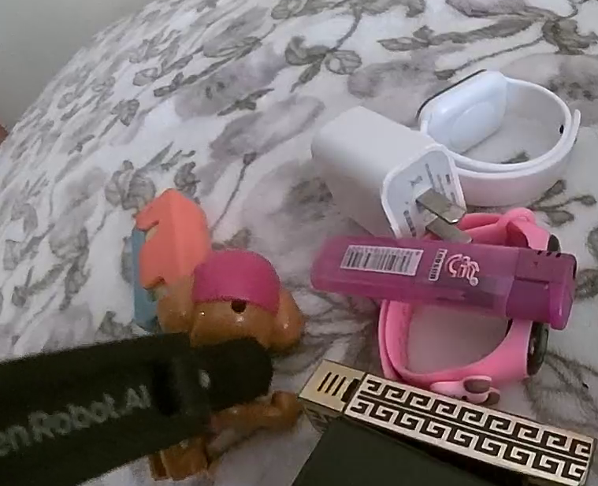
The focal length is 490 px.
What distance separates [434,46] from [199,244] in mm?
156

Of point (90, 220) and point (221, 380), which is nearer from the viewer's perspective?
point (221, 380)

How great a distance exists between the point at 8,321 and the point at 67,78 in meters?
0.49

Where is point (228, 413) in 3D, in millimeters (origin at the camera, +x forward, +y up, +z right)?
(145, -52, -23)

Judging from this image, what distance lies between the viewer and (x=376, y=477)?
0.336 feet

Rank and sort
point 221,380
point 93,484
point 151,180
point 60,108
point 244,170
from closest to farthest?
point 221,380
point 93,484
point 244,170
point 151,180
point 60,108

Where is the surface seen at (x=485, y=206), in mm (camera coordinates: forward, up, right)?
(161, 15, 64)

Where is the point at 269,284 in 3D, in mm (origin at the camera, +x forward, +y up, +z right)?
(157, -13, -10)

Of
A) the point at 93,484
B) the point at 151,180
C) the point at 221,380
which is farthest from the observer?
the point at 151,180

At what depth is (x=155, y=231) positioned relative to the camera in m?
0.22

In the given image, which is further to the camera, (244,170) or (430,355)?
(244,170)

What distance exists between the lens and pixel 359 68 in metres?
0.26

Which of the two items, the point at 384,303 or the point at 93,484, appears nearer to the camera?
the point at 384,303

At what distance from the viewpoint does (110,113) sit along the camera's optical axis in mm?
418

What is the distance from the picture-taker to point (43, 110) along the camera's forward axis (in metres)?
0.62

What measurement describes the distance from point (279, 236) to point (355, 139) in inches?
2.53

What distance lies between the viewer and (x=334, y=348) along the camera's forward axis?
15.9 centimetres

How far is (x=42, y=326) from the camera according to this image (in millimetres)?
271

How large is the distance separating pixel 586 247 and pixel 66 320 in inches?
10.22

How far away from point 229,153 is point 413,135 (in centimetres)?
13.9

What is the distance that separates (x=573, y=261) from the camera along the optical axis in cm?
10.6

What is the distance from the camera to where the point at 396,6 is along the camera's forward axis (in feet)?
0.86

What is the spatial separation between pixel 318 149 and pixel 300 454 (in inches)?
3.94
